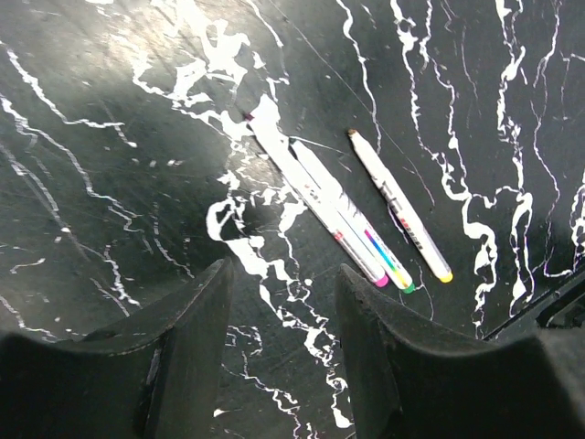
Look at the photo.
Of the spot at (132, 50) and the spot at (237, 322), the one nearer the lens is the spot at (132, 50).
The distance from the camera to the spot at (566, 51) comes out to 229mm.
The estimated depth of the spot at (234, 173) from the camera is 175mm.
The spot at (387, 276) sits 230mm from the camera.
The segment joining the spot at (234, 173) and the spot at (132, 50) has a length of 66mm.
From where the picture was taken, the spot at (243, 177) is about 177mm away.
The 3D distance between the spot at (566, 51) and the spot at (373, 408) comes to 266mm.
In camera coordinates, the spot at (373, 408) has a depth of 81mm.
